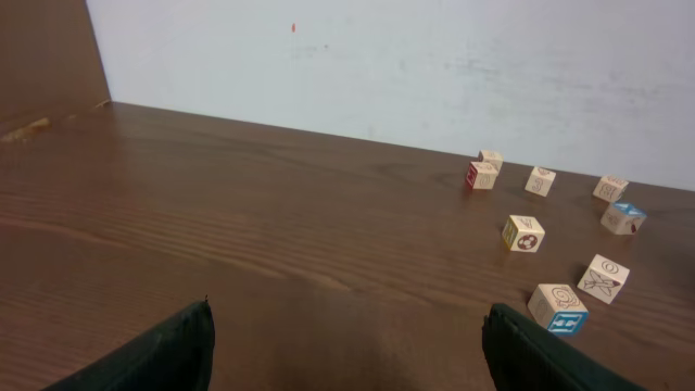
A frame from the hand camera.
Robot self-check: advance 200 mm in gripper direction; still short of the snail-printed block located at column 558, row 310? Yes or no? no
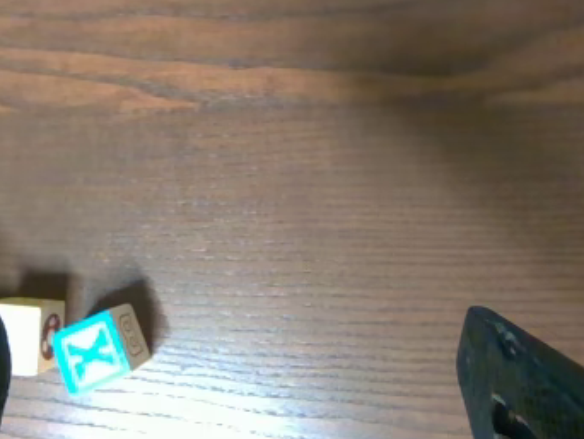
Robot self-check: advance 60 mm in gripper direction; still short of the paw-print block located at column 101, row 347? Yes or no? yes
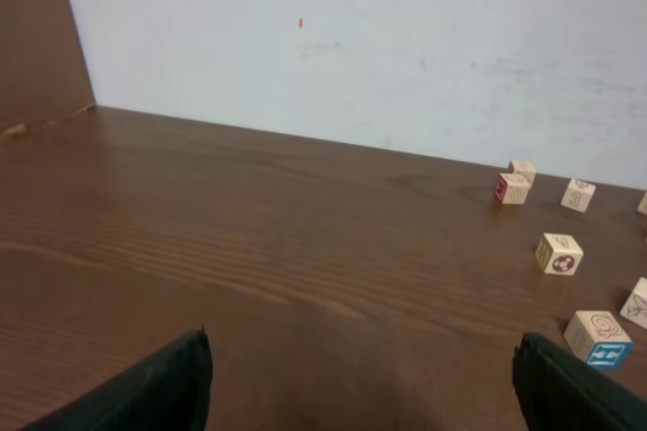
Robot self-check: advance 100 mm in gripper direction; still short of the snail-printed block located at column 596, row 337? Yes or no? yes
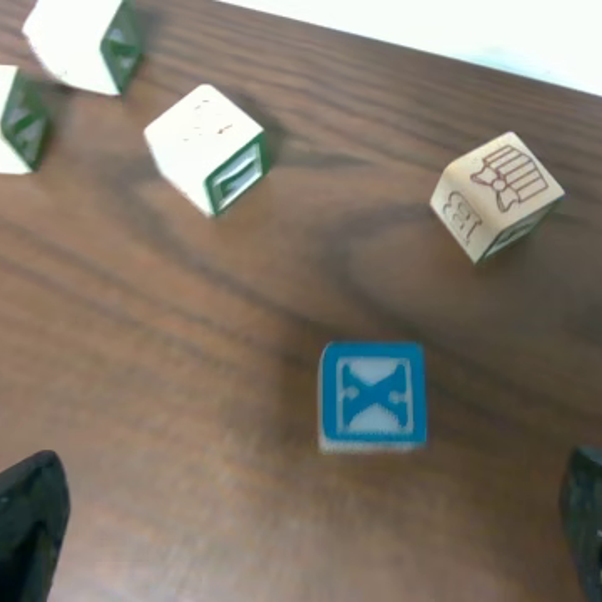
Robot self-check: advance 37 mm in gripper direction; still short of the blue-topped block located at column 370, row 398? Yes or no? yes
